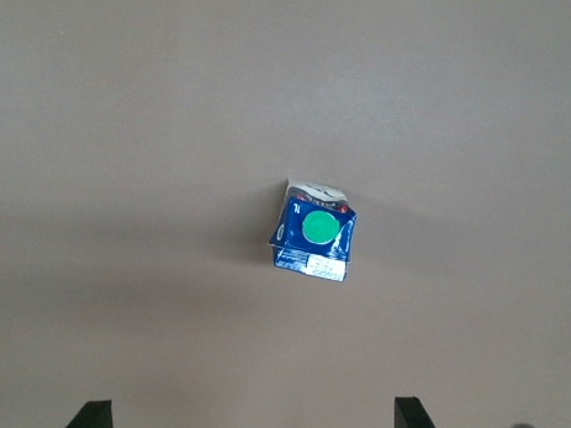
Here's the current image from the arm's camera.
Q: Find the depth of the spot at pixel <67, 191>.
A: It's roughly 65.4 cm from the lens.
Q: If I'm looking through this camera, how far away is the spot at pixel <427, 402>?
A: 70.9 cm from the camera.
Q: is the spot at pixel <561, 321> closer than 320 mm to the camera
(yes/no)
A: No
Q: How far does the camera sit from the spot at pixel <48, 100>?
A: About 63.8 cm from the camera.
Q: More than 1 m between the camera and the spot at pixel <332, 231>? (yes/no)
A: No
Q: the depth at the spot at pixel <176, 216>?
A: About 66.3 cm from the camera.
